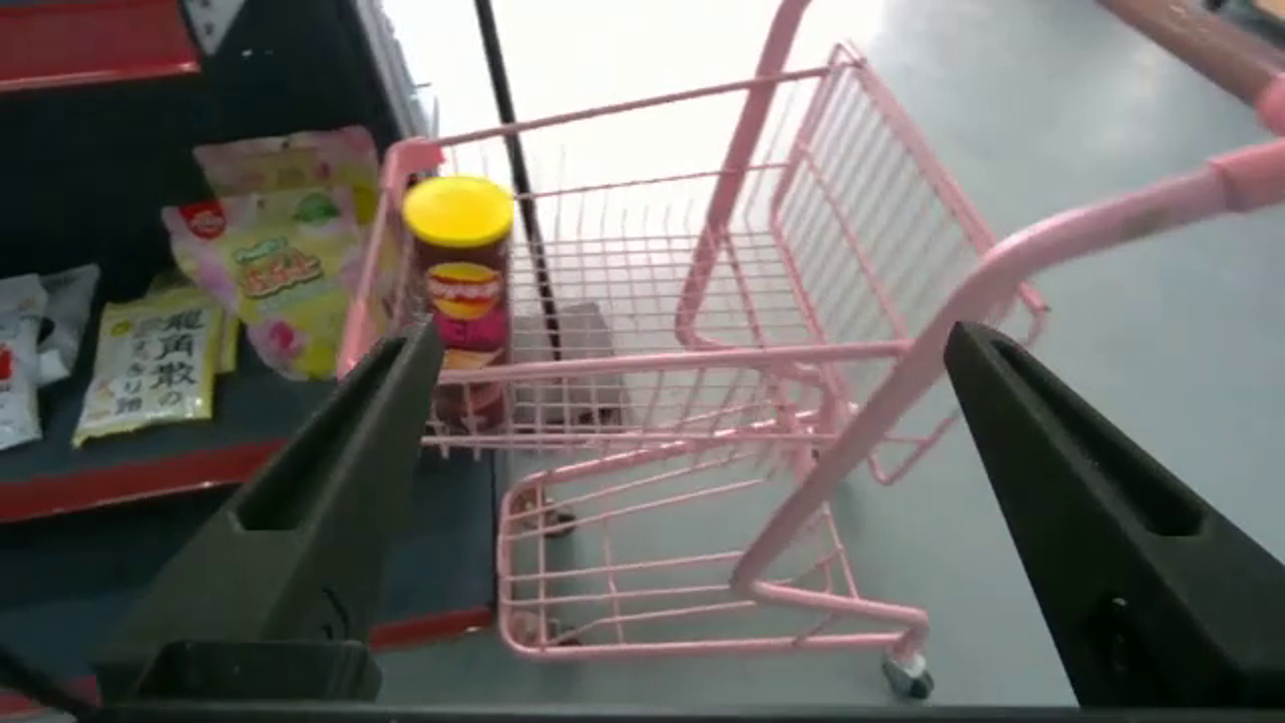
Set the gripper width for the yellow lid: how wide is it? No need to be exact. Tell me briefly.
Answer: 7 centimeters or so.
